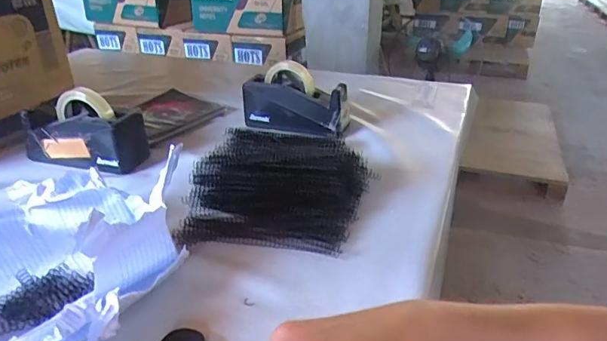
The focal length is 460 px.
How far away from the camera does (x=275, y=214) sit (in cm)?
60.6

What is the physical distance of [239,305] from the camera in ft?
1.608

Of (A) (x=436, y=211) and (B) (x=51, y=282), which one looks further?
(A) (x=436, y=211)

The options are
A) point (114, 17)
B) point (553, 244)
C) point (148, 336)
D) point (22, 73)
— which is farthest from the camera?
point (114, 17)

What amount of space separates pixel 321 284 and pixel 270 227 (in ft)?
0.378

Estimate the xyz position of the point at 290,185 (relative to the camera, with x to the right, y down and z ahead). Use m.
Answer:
(-0.017, 0.021, 0.620)

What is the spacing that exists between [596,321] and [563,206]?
1976 mm

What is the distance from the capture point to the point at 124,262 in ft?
1.539

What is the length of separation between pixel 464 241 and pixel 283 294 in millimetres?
1424

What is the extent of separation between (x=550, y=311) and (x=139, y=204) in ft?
1.413

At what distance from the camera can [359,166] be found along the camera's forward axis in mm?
675

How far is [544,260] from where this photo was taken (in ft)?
5.492

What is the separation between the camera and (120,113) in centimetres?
74.7

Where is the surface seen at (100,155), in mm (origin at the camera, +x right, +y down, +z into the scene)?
(-325, -25, 736)

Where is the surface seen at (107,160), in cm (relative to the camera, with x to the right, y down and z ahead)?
(-31.4, -1.6, 73.7)

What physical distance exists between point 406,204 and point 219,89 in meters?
0.629

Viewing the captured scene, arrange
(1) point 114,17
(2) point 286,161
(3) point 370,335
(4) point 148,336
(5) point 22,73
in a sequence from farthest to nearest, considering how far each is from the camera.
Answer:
1. (1) point 114,17
2. (5) point 22,73
3. (2) point 286,161
4. (4) point 148,336
5. (3) point 370,335

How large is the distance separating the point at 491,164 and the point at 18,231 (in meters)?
1.975

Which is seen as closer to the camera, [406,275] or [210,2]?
[406,275]

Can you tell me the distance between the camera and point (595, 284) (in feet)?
5.634

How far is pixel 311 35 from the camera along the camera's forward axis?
1.784m

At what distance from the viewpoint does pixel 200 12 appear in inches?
71.43

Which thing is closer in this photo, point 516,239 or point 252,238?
point 252,238
